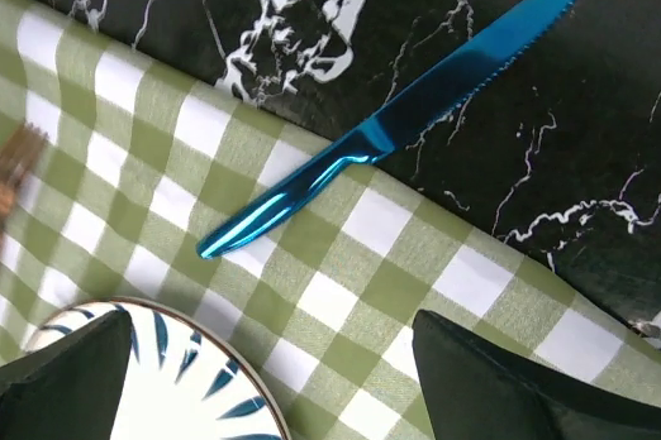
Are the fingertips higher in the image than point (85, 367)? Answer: Yes
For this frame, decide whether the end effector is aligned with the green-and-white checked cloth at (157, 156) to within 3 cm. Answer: No
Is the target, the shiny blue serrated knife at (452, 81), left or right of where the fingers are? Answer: Right
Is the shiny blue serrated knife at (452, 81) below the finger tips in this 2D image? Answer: No
